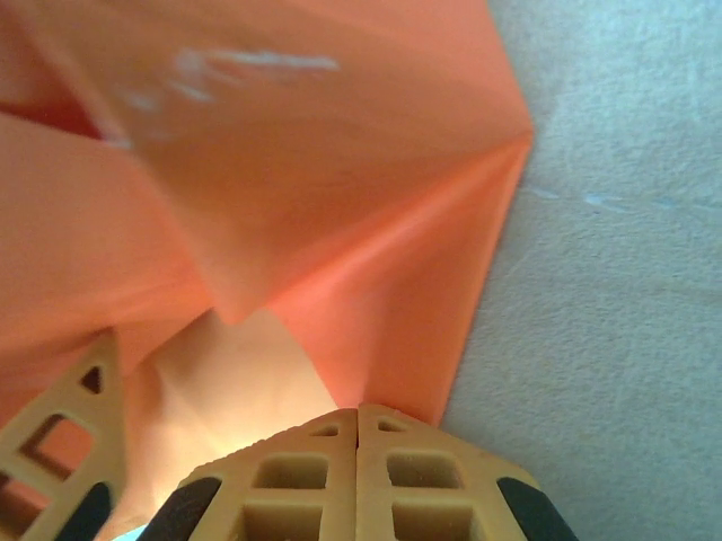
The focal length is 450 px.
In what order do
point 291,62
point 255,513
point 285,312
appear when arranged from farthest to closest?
point 285,312 → point 291,62 → point 255,513

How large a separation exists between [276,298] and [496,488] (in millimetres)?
65

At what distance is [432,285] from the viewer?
0.280 feet

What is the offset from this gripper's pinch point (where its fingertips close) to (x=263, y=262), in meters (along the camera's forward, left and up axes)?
(0.008, 0.022, 0.035)

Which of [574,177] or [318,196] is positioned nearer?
[574,177]

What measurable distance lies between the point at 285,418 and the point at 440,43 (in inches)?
3.70

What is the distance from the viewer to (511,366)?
3.07 inches

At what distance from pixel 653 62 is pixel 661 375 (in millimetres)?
45

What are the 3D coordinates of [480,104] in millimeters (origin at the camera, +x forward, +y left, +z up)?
(75, -21, 28)

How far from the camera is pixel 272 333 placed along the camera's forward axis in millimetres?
114

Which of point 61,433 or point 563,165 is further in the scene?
point 61,433

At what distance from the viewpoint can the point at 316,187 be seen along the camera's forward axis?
0.304 ft

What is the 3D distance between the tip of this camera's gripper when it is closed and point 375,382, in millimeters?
10

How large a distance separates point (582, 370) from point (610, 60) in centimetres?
4.7

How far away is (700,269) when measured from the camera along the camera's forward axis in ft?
0.20

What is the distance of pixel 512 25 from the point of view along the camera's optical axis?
71mm

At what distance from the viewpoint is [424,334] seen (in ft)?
0.29

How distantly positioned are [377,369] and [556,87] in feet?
0.20

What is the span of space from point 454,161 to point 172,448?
0.420 ft

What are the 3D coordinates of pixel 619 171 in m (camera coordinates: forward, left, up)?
(0.065, -0.038, 0.014)

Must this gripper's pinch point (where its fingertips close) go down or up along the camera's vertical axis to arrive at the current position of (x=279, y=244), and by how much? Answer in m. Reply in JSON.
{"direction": "up", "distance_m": 0.039}

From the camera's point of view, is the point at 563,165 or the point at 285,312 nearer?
the point at 563,165

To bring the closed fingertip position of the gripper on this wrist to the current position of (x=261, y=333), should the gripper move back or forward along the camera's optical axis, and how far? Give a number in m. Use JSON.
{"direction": "forward", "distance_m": 0.022}

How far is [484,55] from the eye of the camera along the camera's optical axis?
0.242 ft

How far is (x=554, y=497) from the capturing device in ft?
0.25

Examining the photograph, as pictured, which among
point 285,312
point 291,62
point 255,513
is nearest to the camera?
point 255,513

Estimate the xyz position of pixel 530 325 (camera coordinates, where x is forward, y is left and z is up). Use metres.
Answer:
(0.075, -0.029, -0.010)
